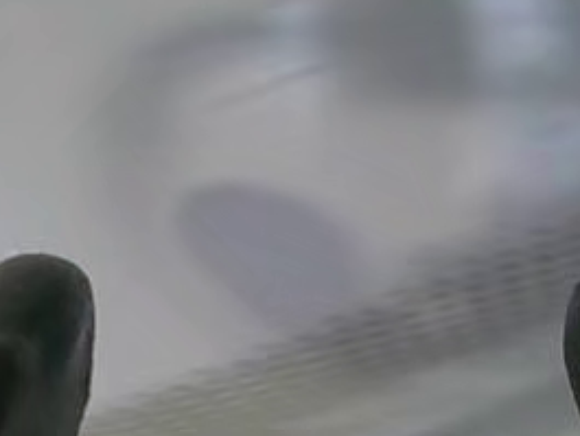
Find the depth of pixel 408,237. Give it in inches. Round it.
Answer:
Roughly 6 in.
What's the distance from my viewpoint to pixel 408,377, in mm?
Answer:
Roughly 191 mm.
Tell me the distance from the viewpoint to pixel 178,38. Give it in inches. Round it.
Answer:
Roughly 5 in.
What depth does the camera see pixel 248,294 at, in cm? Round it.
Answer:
Roughly 16 cm.
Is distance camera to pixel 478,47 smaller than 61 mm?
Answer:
No.
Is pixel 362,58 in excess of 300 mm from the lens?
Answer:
No.
